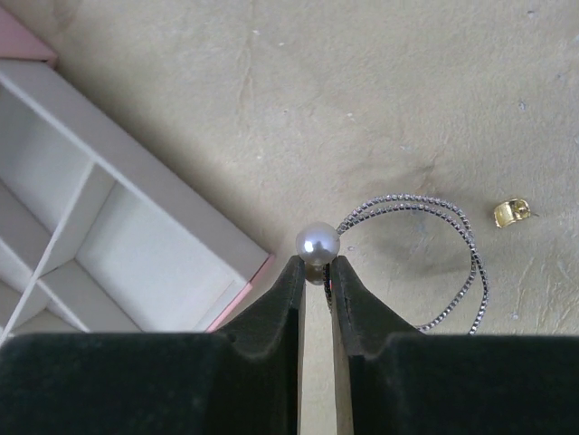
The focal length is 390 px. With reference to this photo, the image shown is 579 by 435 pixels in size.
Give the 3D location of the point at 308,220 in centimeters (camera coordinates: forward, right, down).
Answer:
(18.6, 0.9, 0.2)

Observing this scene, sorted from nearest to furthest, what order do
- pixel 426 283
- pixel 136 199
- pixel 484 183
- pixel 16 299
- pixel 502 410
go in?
1. pixel 502 410
2. pixel 484 183
3. pixel 426 283
4. pixel 136 199
5. pixel 16 299

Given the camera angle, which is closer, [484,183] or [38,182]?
[484,183]

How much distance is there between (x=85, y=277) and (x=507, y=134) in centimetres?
22.5

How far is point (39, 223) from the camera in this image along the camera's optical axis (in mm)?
226

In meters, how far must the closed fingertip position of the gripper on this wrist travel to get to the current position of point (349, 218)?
0.035

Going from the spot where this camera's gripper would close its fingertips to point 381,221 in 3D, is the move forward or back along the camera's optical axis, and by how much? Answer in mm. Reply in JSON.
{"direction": "forward", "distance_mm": 26}

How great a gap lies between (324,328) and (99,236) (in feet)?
0.426

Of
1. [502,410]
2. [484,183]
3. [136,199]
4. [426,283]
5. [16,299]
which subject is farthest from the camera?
[16,299]

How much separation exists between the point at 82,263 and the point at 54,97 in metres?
0.092

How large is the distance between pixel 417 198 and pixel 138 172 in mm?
122

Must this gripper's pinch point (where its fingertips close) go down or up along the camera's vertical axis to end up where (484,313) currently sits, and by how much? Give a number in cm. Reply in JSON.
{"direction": "down", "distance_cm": 2.6}

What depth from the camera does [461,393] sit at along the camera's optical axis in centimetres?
3.0

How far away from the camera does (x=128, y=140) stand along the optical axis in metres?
0.191

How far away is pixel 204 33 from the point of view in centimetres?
17.5

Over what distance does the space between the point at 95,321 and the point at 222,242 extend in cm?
9.4

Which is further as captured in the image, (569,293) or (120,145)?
(120,145)

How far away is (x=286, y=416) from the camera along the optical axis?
72mm

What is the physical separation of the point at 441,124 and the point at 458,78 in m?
0.018

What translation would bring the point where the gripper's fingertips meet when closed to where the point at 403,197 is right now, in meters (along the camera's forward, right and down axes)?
(0.019, 0.039, -0.027)

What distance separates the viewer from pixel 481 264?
166 mm

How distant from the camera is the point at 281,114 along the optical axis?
0.573 ft

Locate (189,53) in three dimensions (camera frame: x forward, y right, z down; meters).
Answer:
(0.179, -0.044, -0.073)

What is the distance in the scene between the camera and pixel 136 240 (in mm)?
213

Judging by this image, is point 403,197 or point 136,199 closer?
point 403,197

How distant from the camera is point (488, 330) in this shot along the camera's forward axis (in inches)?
6.86

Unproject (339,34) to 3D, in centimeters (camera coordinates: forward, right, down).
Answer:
(15.7, 2.0, -7.3)
